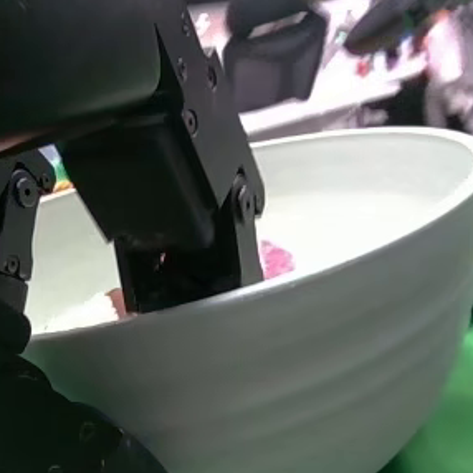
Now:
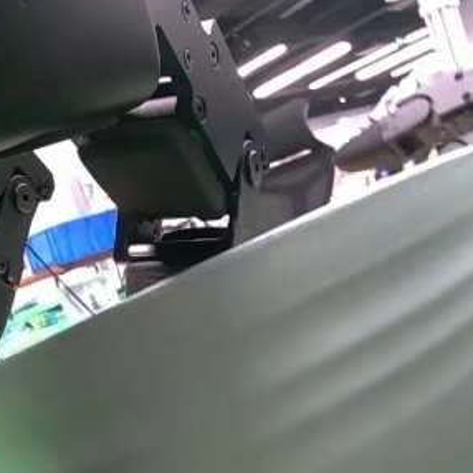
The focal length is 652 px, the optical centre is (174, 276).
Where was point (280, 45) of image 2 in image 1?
out of view
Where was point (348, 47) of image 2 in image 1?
out of view
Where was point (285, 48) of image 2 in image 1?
out of view
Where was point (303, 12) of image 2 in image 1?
out of view
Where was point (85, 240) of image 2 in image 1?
hidden
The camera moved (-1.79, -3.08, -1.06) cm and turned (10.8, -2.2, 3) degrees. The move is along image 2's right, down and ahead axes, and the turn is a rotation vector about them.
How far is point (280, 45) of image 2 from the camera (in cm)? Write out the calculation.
In image 1: out of view, so can't triangulate
Depth ≈ 550.3 cm
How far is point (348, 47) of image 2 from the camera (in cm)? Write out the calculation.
In image 1: out of view, so can't triangulate
Depth ≈ 543.9 cm
